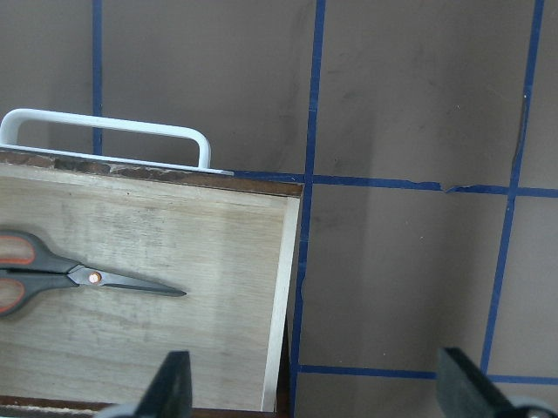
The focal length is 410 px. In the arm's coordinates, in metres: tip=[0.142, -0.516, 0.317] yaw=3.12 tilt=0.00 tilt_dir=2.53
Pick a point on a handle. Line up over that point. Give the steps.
Handle: pixel (18, 286)
Where the gripper would land: (296, 258)
Offset right in the image ≈ -0.247 m
Offset up in the image ≈ -0.025 m
Image right, in the arm's axes = (cos(yaw), sin(yaw)) = (cos(3.12), sin(3.12)) = (-1.000, 0.022)
Image up, in the arm's axes = (-sin(yaw), cos(yaw)) = (-0.022, -1.000)
Move = offset right · image right + offset up · image up = -0.247 · (-1.000, 0.022) + (-0.025) · (-0.022, -1.000) = (0.248, 0.020) m
Goal = tip + move = (0.142, -0.516) + (0.248, 0.020) = (0.390, -0.496) m
Distance to move = √(0.248² + 0.020²) = 0.249 m
Lined up before moving (within 0.02 m)? 0.249 ≥ 0.02, so no
